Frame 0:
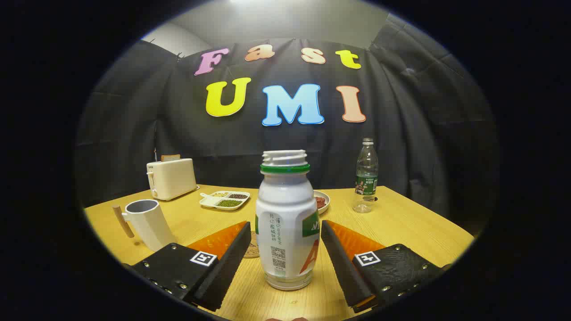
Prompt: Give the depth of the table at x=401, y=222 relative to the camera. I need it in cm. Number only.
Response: 24.1

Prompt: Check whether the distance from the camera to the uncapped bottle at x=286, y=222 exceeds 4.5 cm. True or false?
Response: true

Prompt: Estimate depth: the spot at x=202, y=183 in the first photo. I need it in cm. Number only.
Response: 76.2

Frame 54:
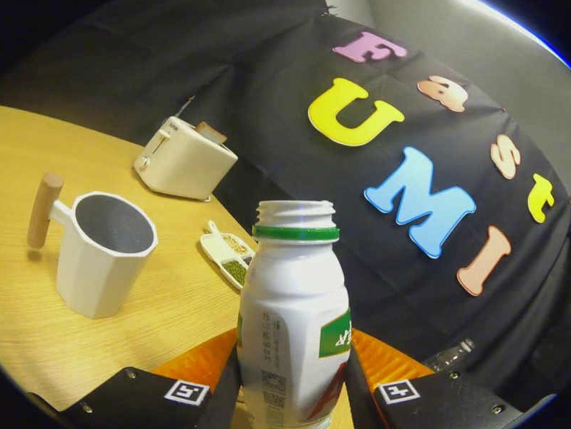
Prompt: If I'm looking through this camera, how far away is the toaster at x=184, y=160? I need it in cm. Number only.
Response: 44.7

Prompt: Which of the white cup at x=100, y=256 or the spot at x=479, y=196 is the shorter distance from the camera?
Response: white cup at x=100, y=256

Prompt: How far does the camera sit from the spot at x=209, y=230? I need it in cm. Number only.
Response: 51.5

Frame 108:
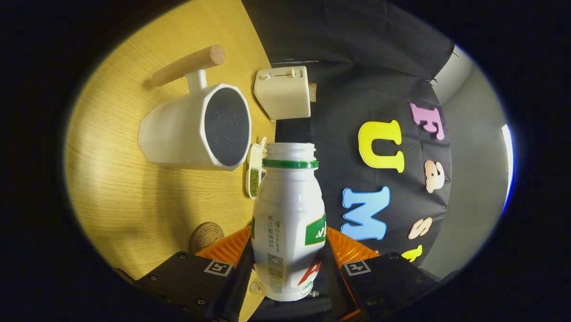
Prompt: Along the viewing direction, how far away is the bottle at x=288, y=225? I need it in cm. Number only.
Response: 8.5

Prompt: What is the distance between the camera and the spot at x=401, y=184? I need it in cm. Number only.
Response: 59.2

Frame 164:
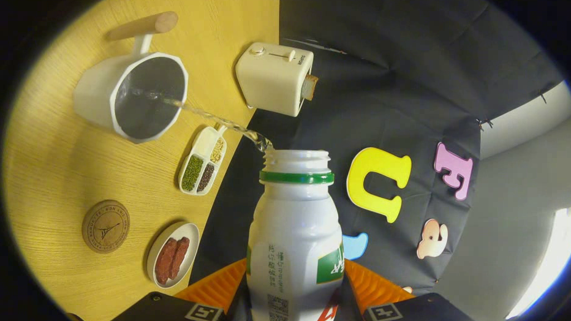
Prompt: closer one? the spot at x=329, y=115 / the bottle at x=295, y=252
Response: bottle at x=295, y=252

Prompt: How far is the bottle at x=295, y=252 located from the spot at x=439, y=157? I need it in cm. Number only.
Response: 93.2

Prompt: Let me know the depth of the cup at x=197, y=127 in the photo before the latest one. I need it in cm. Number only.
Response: 9.4

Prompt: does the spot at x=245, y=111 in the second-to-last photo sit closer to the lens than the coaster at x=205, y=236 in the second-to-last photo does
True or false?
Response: true

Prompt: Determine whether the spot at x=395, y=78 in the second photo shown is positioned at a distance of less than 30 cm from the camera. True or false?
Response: false

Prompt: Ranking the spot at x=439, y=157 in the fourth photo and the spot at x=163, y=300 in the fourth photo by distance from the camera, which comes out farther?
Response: spot at x=439, y=157 in the fourth photo

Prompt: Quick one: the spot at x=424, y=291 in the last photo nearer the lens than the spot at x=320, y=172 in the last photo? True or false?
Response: false

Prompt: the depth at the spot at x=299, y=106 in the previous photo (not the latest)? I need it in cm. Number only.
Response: 45.2

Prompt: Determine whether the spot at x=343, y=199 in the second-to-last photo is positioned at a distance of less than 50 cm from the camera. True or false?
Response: false

